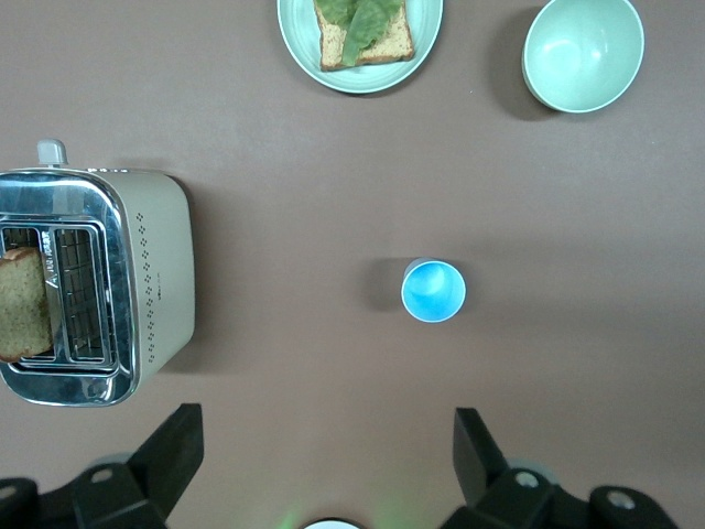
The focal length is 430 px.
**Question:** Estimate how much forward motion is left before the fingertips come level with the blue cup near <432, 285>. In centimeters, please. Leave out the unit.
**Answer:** 43.2

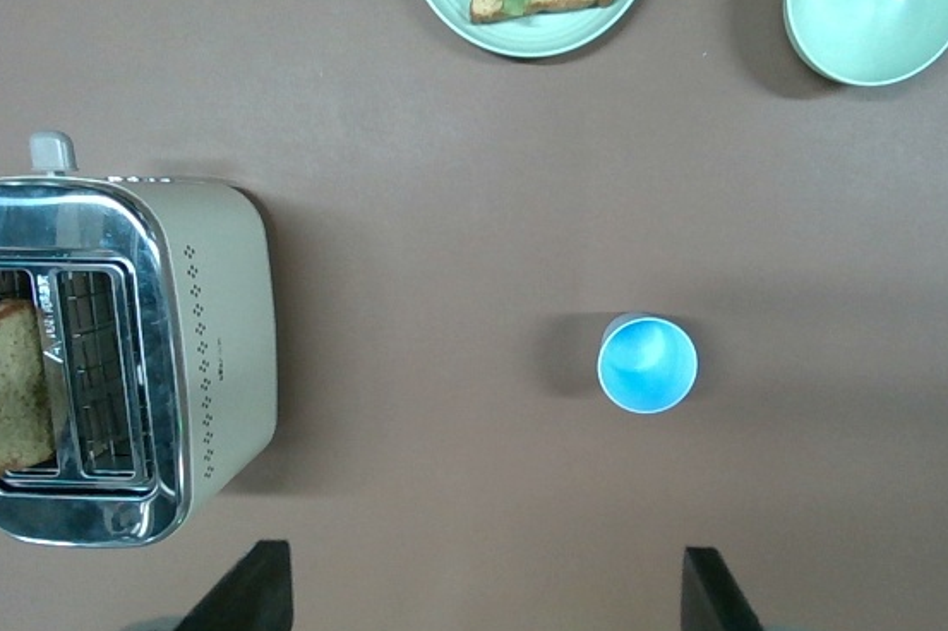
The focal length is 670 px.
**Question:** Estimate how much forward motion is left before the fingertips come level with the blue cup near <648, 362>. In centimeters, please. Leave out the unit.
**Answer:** 43.1

